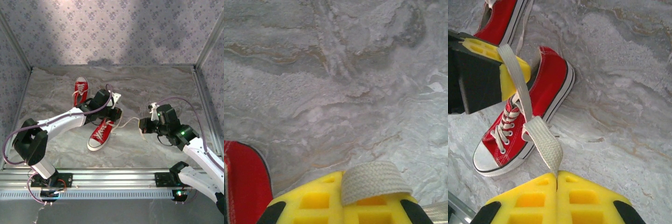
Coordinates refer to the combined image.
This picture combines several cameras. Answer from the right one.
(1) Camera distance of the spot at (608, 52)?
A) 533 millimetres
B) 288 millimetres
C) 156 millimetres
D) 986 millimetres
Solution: B
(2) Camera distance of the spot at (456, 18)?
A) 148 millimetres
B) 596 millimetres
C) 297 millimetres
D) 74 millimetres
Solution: B
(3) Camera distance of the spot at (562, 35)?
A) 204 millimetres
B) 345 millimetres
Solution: B
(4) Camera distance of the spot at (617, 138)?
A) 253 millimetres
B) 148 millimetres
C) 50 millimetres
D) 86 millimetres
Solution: A
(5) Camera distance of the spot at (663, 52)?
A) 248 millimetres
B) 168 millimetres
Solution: A
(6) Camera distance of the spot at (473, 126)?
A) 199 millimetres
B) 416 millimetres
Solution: B
